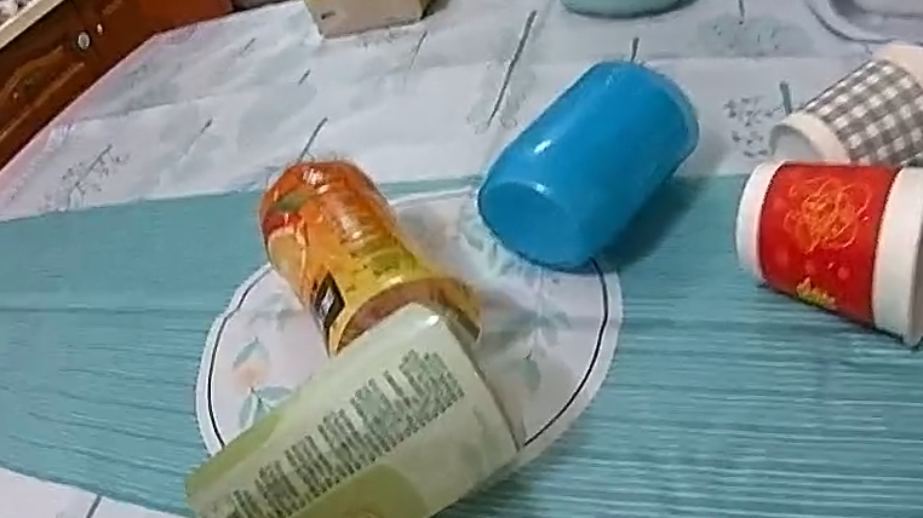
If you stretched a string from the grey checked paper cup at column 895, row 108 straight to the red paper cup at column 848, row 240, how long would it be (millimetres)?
approximately 96 mm
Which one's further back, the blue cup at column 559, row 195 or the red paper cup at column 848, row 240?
the blue cup
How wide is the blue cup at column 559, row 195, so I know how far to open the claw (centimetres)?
approximately 6.1 cm
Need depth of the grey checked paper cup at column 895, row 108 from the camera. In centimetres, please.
approximately 28.0 cm
